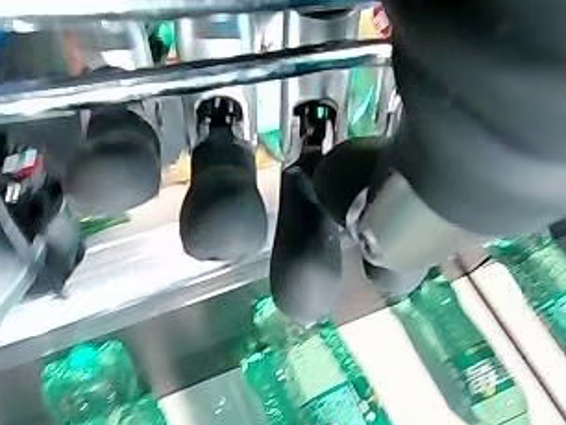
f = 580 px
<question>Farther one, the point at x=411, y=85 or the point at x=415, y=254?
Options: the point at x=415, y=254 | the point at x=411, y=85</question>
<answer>the point at x=415, y=254</answer>
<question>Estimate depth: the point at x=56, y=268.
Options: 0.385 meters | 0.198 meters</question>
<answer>0.198 meters</answer>
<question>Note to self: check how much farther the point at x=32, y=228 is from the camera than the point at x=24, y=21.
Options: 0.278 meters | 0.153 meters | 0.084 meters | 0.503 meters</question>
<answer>0.084 meters</answer>
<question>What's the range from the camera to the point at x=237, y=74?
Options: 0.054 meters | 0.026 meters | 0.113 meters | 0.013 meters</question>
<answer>0.113 meters</answer>
